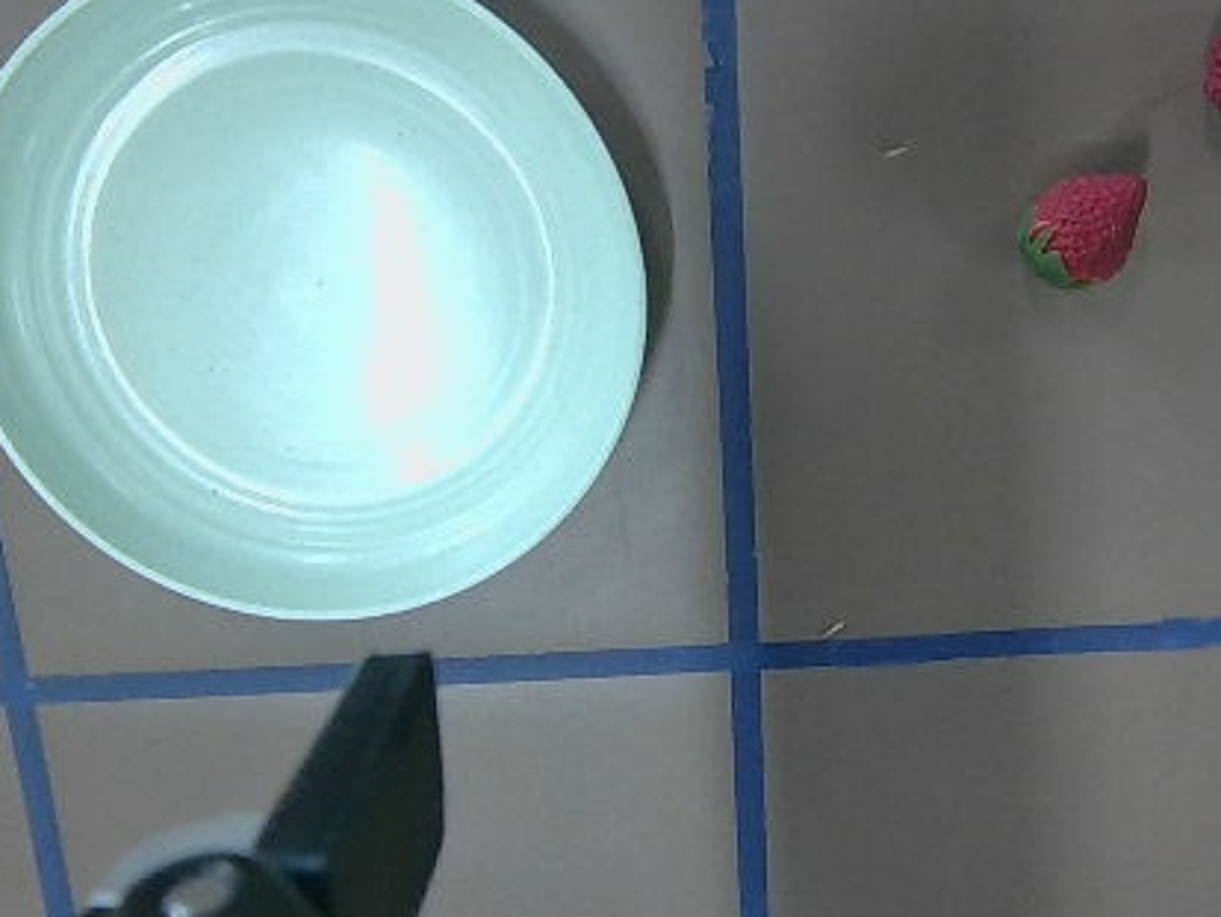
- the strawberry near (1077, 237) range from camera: 39.4 centimeters.
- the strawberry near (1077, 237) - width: 2.8 centimeters.
